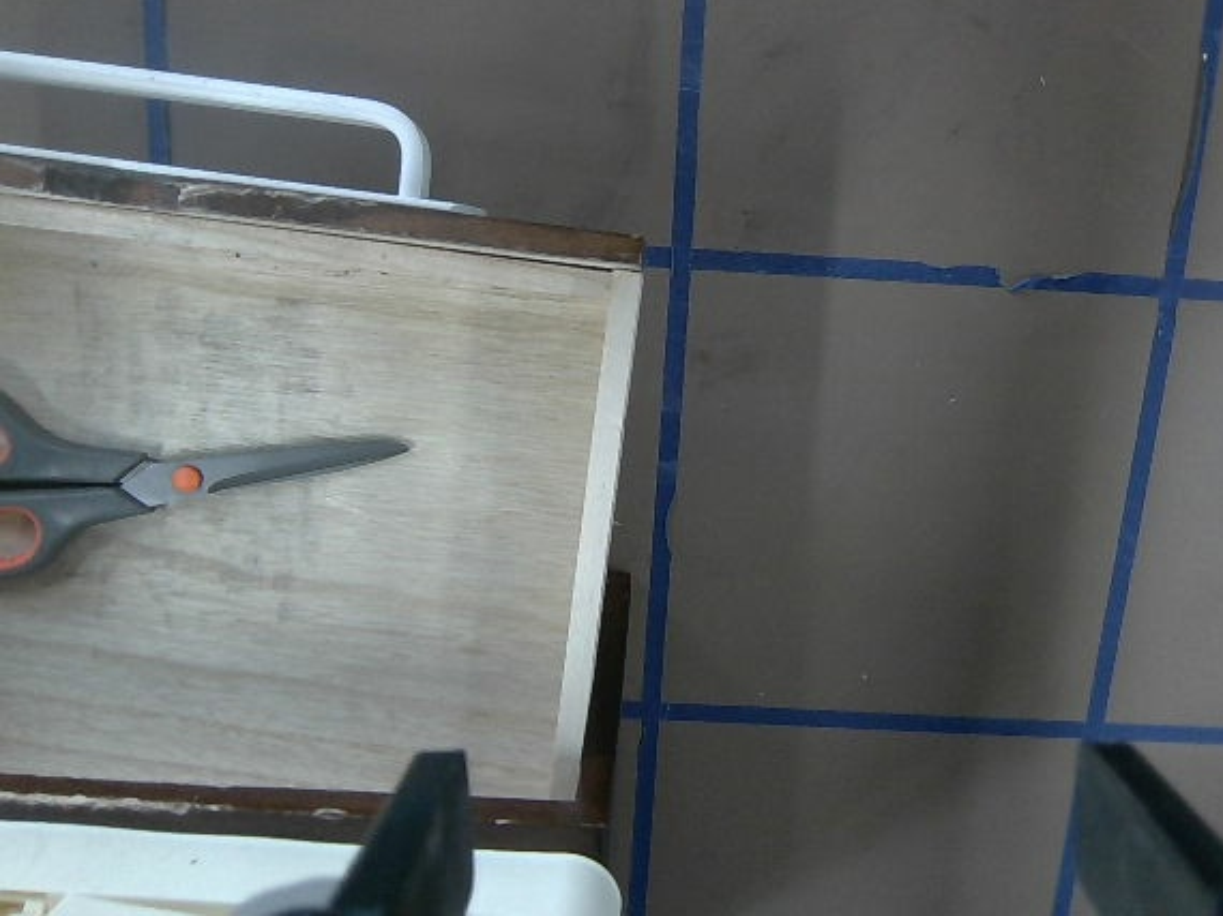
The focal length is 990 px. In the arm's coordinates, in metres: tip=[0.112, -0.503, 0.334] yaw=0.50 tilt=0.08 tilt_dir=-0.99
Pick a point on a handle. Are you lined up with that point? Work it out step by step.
Handle: at (46, 69)
Going straight down, the gripper lands at: (712, 405)
Error right in the image ≈ -0.217 m
Error up in the image ≈ 0.140 m
Image right, in the arm's axes = (cos(yaw), sin(yaw)) = (cos(0.50), sin(0.50)) = (0.878, 0.479)
Image up, in the arm's axes = (-sin(yaw), cos(yaw)) = (-0.479, 0.878)
Move = error right × image right + error up × image up = -0.217 × (0.878, 0.479) + 0.140 × (-0.479, 0.878) = (-0.258, 0.019) m
Goal = tip + move = (0.112, -0.503) + (-0.258, 0.019) = (-0.146, -0.484) m
Distance to move = √((-0.258)² + 0.019²) = 0.259 m
Lined up (within 0.02 m)? 0.259 ≥ 0.02, so no
